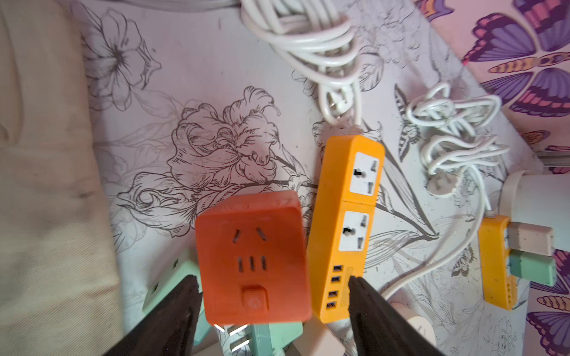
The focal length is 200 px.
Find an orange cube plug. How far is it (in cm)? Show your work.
Pixel: (252, 256)
Endpoints: (200, 265), (305, 255)
Size in pixels = √((305 − 200)² + (265 − 255)²) = 105 px
Actual size ≈ 5.3 cm
Depth = focal length × actual size ÷ size in pixels = 200 × 5.3 ÷ 105 = 10.1 cm
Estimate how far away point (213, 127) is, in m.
0.163
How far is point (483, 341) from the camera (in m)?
0.383
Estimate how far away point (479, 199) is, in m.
0.352
